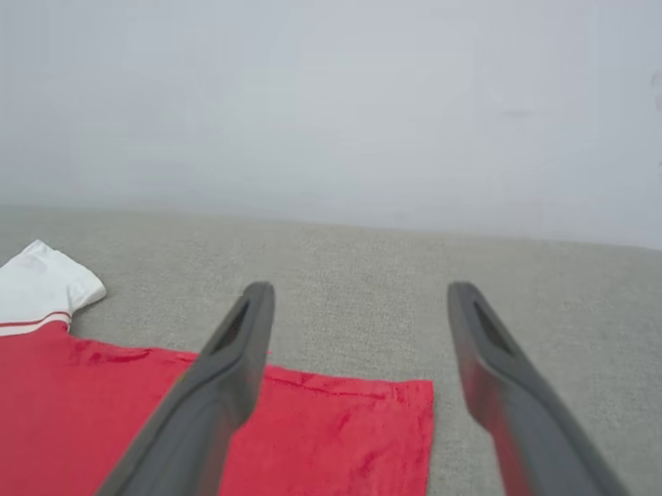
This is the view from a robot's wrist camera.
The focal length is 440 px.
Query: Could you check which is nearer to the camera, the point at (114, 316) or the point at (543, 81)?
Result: The point at (114, 316)
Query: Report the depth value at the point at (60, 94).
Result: ~0.685m
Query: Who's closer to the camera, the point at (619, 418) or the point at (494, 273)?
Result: The point at (619, 418)
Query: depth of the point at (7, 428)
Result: ~0.280m
